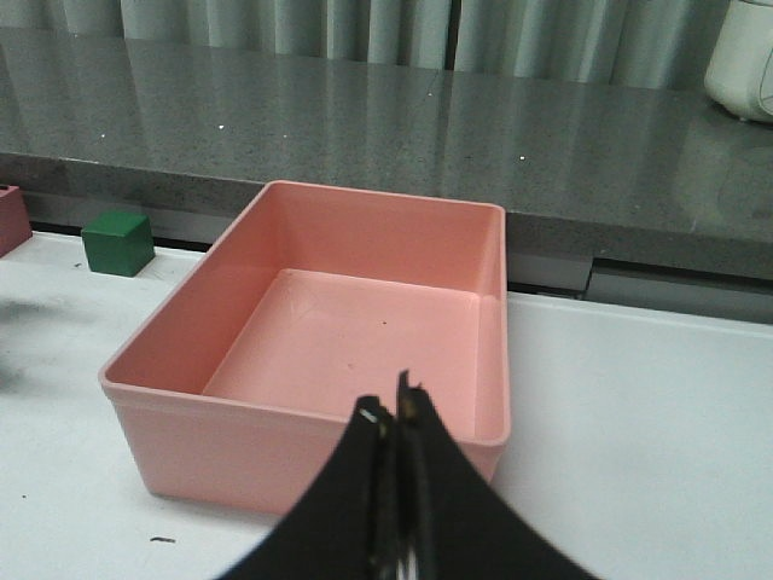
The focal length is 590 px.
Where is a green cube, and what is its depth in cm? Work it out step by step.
Location: (118, 238)
Endpoints: (117, 212), (117, 273)
Size in the image = 273 - 212 = 61 px
Physical size ≈ 6.6 cm
Distance = focal length * physical size / size in the image = 590 * 6.6 / 61 = 63.8 cm
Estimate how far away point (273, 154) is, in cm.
69.8
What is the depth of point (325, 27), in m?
1.16
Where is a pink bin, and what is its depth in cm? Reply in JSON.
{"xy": [333, 289], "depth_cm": 61.7}
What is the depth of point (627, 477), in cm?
43.4
